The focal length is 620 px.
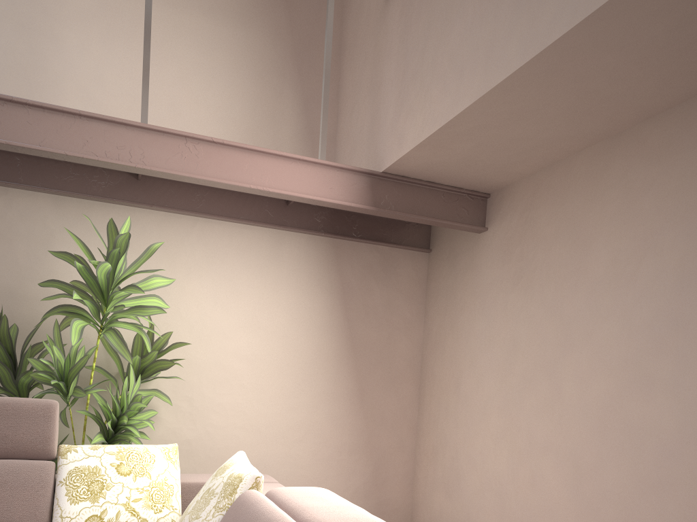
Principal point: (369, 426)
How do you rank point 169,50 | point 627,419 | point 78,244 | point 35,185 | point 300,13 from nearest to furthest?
point 627,419 < point 78,244 < point 35,185 < point 169,50 < point 300,13

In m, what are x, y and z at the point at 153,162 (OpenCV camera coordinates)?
(-1.01, -1.24, 2.90)

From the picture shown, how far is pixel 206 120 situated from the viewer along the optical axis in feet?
12.2

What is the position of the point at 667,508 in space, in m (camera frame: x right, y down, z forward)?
(1.13, 0.32, 2.34)

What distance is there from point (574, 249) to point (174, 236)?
7.36 feet

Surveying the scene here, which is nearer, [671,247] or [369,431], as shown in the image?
[671,247]

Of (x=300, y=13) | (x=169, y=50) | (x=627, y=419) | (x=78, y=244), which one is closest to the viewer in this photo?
(x=627, y=419)

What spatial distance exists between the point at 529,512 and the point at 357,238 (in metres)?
2.07

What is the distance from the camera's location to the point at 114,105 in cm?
353

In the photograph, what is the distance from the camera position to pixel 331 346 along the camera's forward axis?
159 inches

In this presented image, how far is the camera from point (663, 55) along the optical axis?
6.67 feet

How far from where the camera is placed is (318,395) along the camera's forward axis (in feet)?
13.2

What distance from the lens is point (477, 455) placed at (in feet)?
11.8

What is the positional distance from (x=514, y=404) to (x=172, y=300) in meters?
2.06

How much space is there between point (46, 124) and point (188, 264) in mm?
1069

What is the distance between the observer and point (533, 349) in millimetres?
3136

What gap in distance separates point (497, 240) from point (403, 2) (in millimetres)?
1269

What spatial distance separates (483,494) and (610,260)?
4.76 feet

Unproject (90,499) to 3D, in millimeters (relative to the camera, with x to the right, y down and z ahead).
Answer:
(-1142, 302, 2529)

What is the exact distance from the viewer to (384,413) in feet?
13.8

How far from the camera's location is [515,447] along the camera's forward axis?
10.7ft

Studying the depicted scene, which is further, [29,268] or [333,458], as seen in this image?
[333,458]

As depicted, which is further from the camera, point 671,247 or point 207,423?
point 207,423
